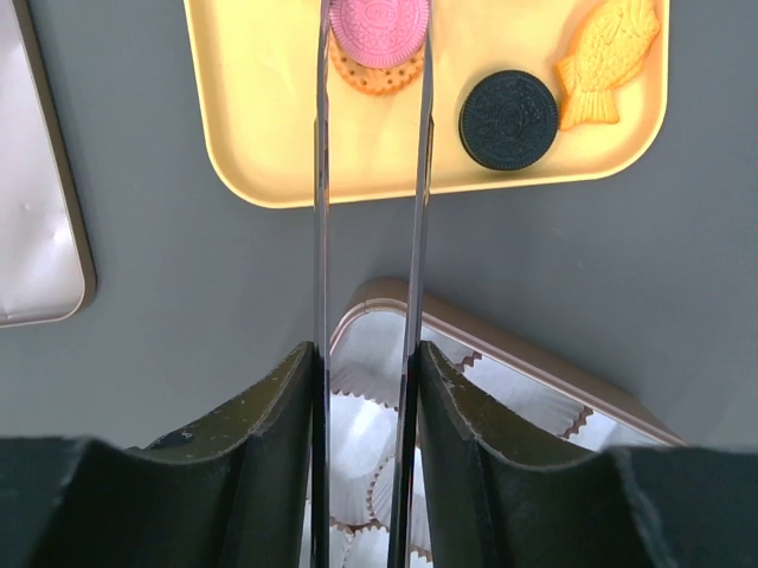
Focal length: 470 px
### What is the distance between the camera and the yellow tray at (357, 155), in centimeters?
Approximately 23.6 centimeters.

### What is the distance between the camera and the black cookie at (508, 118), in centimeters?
Approximately 21.8 centimeters.

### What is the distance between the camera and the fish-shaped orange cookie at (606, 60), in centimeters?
Approximately 20.8 centimeters.

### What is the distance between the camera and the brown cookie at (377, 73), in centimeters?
Approximately 22.0 centimeters.

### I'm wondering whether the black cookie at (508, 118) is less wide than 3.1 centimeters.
No.

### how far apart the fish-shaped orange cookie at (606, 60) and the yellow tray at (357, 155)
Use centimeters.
Approximately 12.3 centimeters.

